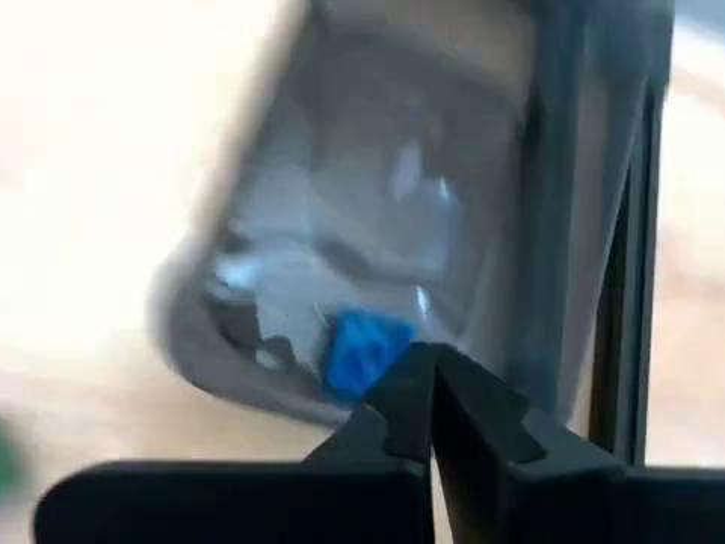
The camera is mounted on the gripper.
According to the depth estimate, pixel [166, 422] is 8.4in from the camera.
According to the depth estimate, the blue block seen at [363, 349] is 8.4in from the camera.
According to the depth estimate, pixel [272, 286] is 9.1in from the camera.
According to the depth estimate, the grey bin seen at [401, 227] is 9.8in from the camera.
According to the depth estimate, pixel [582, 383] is 10.0in from the camera.
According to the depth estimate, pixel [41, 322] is 8.2in from the camera.
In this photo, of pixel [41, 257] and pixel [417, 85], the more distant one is pixel [417, 85].
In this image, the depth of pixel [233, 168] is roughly 9.2in.
